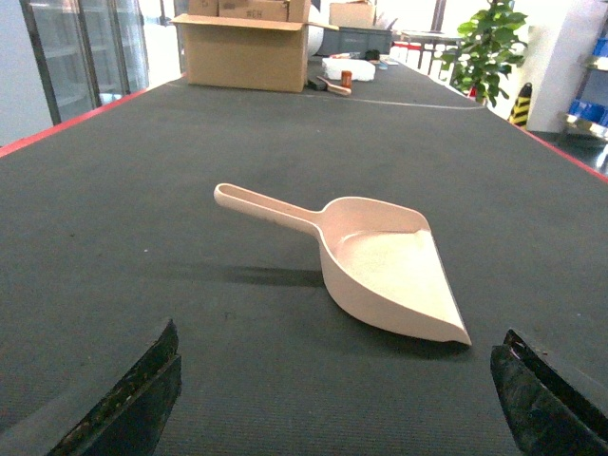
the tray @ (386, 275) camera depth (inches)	18.2
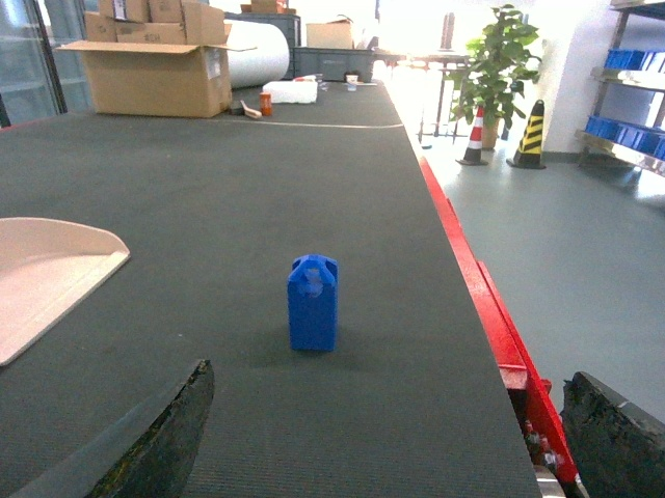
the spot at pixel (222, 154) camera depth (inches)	43.2
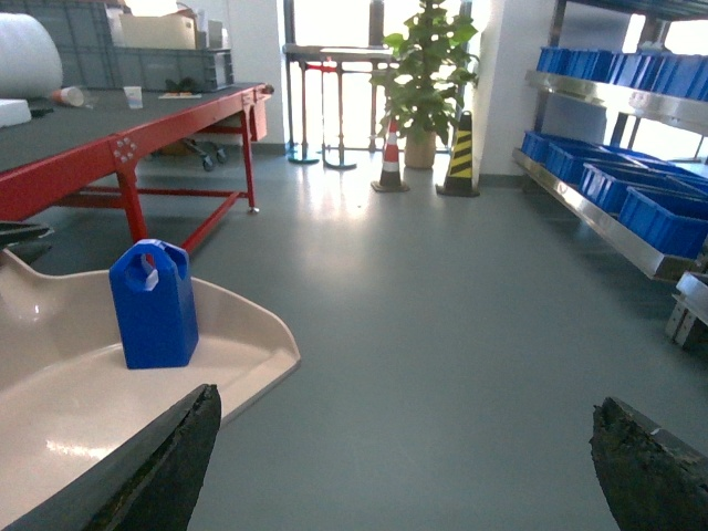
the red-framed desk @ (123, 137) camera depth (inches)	58.4
